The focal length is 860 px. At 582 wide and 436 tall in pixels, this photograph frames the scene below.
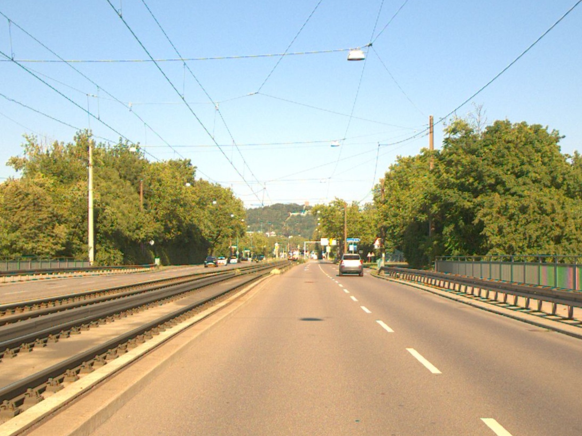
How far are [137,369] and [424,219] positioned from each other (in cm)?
6482

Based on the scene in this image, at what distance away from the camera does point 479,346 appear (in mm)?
14212

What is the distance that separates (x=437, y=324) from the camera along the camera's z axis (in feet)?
60.8

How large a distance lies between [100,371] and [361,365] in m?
3.56

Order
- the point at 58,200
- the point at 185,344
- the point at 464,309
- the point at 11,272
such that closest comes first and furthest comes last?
the point at 185,344 → the point at 464,309 → the point at 11,272 → the point at 58,200

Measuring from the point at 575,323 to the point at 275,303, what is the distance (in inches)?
393

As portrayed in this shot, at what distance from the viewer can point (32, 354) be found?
41.7 ft

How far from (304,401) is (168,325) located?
860 centimetres

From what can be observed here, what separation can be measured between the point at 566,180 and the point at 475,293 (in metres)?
28.2

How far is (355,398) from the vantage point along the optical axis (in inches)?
356

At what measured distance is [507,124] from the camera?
62.0 metres

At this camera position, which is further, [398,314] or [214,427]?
[398,314]

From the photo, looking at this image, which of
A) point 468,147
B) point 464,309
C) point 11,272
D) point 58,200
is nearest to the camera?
point 464,309

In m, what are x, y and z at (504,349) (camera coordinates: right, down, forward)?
(3.44, 2.03, 13.72)

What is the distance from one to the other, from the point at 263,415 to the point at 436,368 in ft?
12.9

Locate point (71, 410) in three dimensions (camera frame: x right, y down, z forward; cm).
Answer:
(-192, 161, 758)

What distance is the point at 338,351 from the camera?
13.2 m

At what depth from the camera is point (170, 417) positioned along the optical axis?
807 cm

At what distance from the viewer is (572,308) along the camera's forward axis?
2216 cm

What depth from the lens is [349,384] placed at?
1004 cm

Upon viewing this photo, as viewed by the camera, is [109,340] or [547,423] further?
[109,340]

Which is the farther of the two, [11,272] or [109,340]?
[11,272]

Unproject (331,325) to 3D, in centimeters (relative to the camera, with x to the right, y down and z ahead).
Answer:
(84, 214, 1793)
